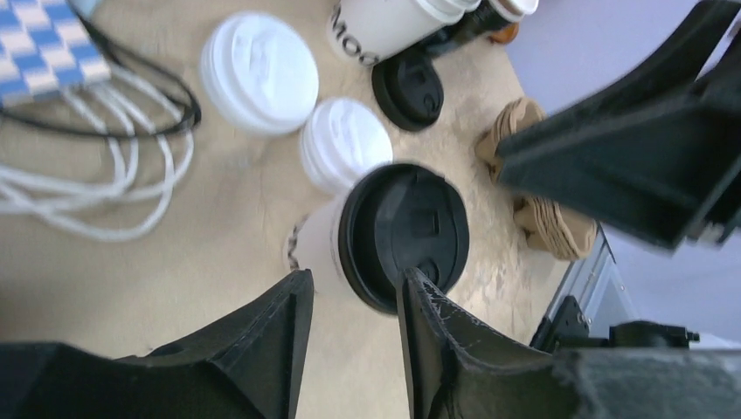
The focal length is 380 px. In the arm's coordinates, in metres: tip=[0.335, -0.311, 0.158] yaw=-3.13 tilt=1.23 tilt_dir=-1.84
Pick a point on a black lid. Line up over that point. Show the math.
Black lid: at (402, 222)
Spot straight below the gripper: (232, 298)
Offset right in the picture ≈ 0.044 m
Offset up in the picture ≈ 0.034 m
Picture right, in the arm's axes = (cos(yaw), sin(yaw)) = (cos(-3.13), sin(-3.13)) = (-1.000, -0.012)
Picture up, in the arm's axes = (-sin(yaw), cos(yaw)) = (0.012, -1.000)
Move = offset right × picture right + offset up × picture up = 0.044 × (-1.000, -0.012) + 0.034 × (0.012, -1.000) = (-0.044, -0.035) m
New position = tip + move = (0.335, -0.311) + (-0.044, -0.035) = (0.291, -0.346) m
Distance to move = √((-0.044)² + (-0.035)²) = 0.056 m
Lined up before moving (within 0.02 m)? 0.056 ≥ 0.02, so no
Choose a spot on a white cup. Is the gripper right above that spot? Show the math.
White cup: at (374, 26)
Spot straight below the gripper: (232, 298)
Offset right in the picture ≈ 0.070 m
Offset up in the picture ≈ 0.222 m
Picture right, in the arm's axes = (cos(yaw), sin(yaw)) = (cos(-3.13), sin(-3.13)) = (-1.000, -0.012)
Picture up, in the arm's axes = (-sin(yaw), cos(yaw)) = (0.012, -1.000)
Move = offset right × picture right + offset up × picture up = 0.070 × (-1.000, -0.012) + 0.222 × (0.012, -1.000) = (-0.067, -0.223) m
New position = tip + move = (0.335, -0.311) + (-0.067, -0.223) = (0.268, -0.534) m
Distance to move = √((-0.067)² + (-0.223)²) = 0.233 m
Lined up (within 0.02 m)? 0.233 ≥ 0.02, so no
